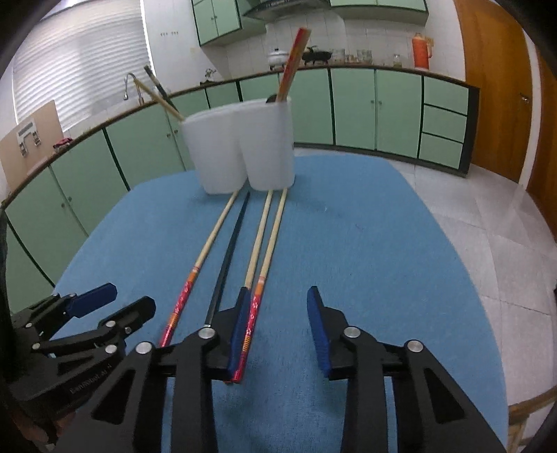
1. what is the distance from camera to the spot at pixel (247, 79) minus the distance to the spot at pixel (440, 239)
(Unit: cm)
143.7 centimetres.
2. Depth check: is the spot at pixel (148, 191) in front of the spot at pixel (387, 98) from the camera's point of view? (Y/N)
Y.
3. Estimate the distance between the camera and the spot at pixel (248, 251). (Unit: cm)
21.0 centimetres.
4. How far is the spot at pixel (247, 79) located from the spot at pixel (440, 239)? (Unit: cm)
212.2 centimetres.
5. does the spot at pixel (287, 73) sit closer to the lens than the spot at pixel (373, 79) does
(Y/N)
Y.
